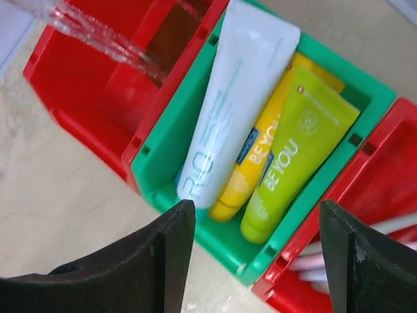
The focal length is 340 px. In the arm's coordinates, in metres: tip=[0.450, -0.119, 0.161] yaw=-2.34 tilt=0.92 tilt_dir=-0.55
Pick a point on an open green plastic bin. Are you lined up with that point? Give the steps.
Open green plastic bin: at (164, 145)
Where the gripper would land if lowered straight down: (289, 195)
Offset right in the picture ≈ -0.087 m
Offset up in the picture ≈ 0.034 m
Picture right, in the arm's axes = (cos(yaw), sin(yaw)) = (cos(-2.34), sin(-2.34)) = (-0.696, -0.718)
Picture up, in the arm's axes = (-sin(yaw), cos(yaw)) = (0.718, -0.696)
Move = offset right × picture right + offset up × picture up = -0.087 × (-0.696, -0.718) + 0.034 × (0.718, -0.696) = (0.085, 0.039) m
Goal = tip + move = (0.450, -0.119) + (0.085, 0.039) = (0.535, -0.080) m
Length of the move = √(0.085² + 0.039²) = 0.094 m
Lined up (within 0.02 m)? 0.094 ≥ 0.02, so no
